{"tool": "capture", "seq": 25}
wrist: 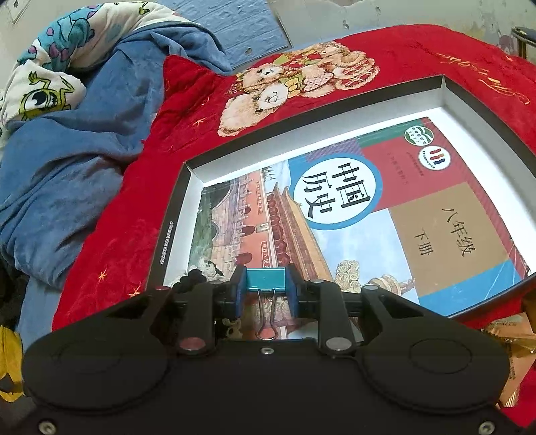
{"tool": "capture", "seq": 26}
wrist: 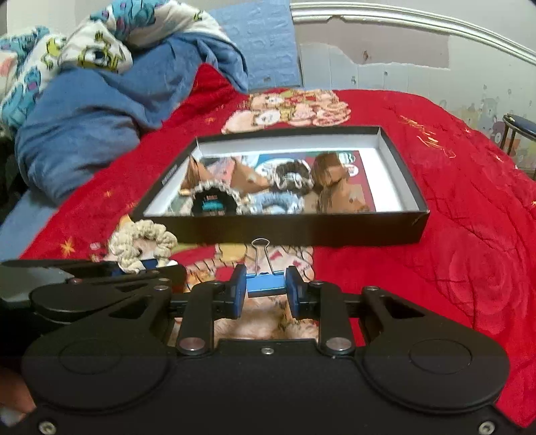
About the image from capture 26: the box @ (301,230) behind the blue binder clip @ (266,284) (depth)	98 mm.
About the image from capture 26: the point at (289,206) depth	262 mm.
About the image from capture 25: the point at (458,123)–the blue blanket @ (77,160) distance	564 mm.
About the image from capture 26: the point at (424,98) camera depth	585 mm.
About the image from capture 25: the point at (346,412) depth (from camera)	34 mm.
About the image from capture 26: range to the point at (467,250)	187 mm.
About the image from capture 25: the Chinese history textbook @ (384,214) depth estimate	168 mm.
